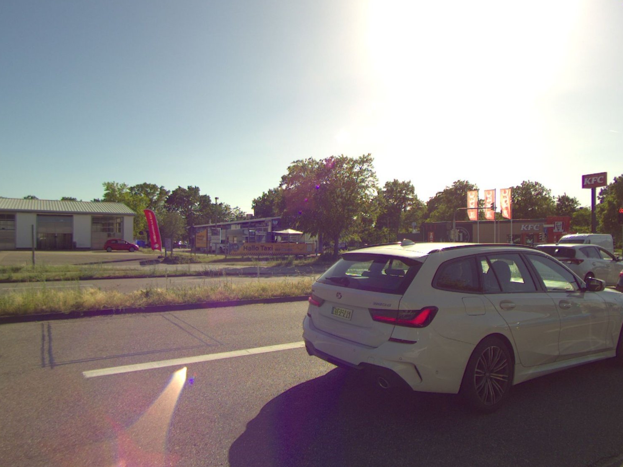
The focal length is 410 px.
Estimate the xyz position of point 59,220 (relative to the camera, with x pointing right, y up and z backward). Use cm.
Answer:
(-3119, 161, -4881)

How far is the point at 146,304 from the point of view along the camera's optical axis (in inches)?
319

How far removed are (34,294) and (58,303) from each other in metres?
0.62

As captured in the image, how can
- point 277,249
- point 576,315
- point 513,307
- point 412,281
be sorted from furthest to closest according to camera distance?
point 277,249 → point 576,315 → point 513,307 → point 412,281

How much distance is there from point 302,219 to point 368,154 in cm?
731

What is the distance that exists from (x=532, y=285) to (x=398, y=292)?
5.62 feet

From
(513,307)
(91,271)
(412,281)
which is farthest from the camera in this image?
(91,271)

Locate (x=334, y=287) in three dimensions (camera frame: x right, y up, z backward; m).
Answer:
(0.21, -0.49, -3.90)

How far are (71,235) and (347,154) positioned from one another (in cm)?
3674

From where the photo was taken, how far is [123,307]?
7.83m

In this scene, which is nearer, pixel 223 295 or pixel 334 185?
pixel 223 295

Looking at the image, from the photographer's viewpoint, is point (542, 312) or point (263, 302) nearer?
point (542, 312)

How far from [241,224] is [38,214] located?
24.6 m

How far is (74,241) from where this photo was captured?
4940 cm

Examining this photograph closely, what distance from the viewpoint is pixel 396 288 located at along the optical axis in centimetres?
360

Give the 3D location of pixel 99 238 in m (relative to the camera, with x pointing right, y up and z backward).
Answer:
(-27.39, -0.68, -51.35)

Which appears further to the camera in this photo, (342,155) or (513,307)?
(342,155)

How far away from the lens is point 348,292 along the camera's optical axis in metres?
3.75

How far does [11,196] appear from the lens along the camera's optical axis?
5285 centimetres

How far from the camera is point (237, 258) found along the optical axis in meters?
32.0

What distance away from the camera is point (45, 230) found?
48024 mm

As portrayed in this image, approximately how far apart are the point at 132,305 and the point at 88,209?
161 feet

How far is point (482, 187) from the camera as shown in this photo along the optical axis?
5921 centimetres
